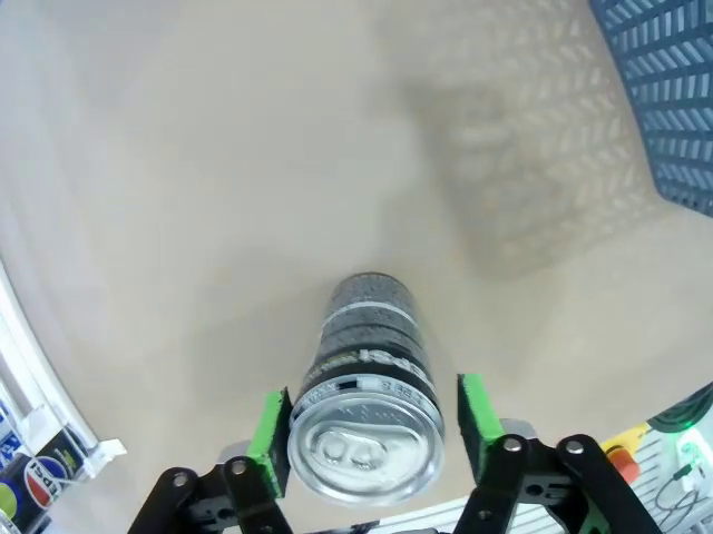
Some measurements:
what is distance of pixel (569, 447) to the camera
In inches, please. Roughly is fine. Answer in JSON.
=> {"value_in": 4}
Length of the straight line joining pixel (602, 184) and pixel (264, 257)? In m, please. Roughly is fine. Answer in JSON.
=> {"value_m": 0.22}
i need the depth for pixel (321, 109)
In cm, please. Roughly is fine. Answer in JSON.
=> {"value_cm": 22}
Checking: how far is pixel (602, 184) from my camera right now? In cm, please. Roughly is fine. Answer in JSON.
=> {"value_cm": 22}
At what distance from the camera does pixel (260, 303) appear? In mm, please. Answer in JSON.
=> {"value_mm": 262}
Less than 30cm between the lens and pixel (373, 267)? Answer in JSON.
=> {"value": true}
